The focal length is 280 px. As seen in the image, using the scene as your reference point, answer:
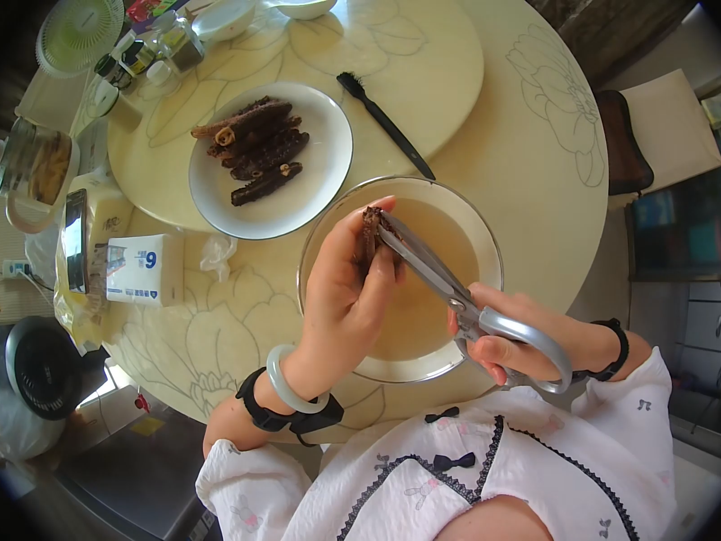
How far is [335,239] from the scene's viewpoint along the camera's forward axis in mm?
183

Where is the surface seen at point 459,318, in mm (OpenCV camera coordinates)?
(76, 37, 201)

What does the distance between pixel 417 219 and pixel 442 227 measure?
1.15 inches

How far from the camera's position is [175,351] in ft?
1.094

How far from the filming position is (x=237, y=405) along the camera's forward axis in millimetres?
238

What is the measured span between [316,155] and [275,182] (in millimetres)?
56

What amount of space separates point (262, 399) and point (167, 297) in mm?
192

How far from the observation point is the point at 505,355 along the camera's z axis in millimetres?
163

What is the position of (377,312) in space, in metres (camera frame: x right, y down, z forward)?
(0.011, 0.028, 0.182)

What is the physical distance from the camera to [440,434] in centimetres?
24.4

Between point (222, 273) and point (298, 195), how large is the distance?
0.143 meters

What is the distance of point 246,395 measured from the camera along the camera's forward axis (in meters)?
0.228

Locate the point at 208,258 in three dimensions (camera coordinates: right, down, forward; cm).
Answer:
(-19.6, -1.5, 31.9)

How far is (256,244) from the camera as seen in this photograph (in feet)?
1.098

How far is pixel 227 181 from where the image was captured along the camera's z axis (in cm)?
28.5

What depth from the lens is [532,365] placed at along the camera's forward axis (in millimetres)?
159
